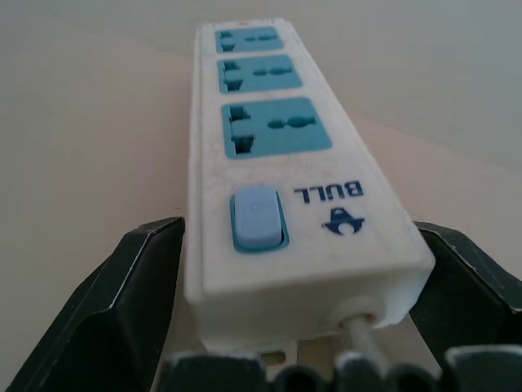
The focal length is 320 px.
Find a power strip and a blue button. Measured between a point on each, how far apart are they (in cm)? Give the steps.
Power strip: pixel (303, 241), depth: about 6.8 cm
Blue button: pixel (258, 230), depth: about 6.8 cm
Gap across the image: about 1.0 cm
Depth gap = 6.8 - 6.8 = 0.0 cm
Total distance = sqrt(gap across the image^2 + depth gap^2) = sqrt(1.0^2 + 0.0^2) = 1.0 cm
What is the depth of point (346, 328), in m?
0.07
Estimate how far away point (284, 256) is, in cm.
6.6
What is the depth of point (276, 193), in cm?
7.7
